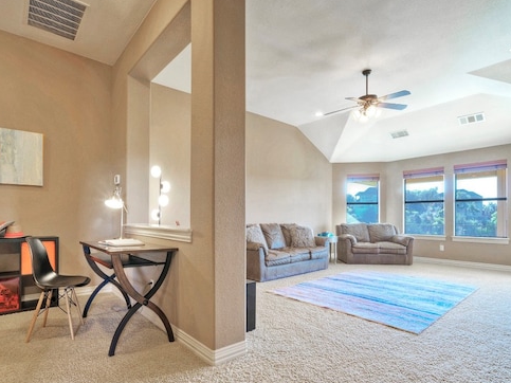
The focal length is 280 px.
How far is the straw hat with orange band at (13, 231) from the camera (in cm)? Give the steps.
Opposite edges: (4, 235), (26, 235)
Physical span: about 22.8 cm
Span in the image = 26 - 4 = 22 px
Depth = focal length * physical span / span in the image = 280 * 22.8 / 22 = 290.2 cm
